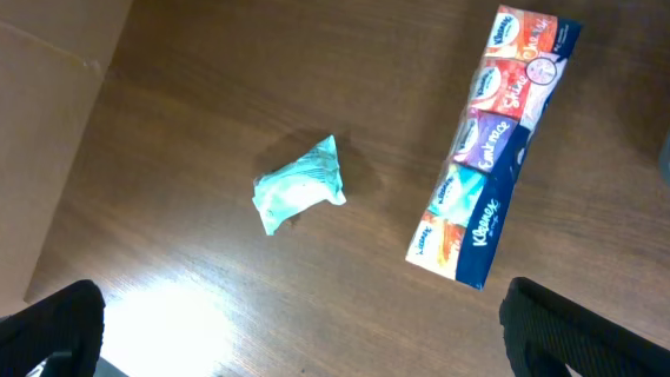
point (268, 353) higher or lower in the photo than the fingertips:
Lower.
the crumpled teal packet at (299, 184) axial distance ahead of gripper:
12.0 inches.
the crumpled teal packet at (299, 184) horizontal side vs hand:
Left.
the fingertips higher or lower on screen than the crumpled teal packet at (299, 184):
Lower.
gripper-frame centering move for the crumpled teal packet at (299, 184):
0.8 inches left, 5.3 inches down.
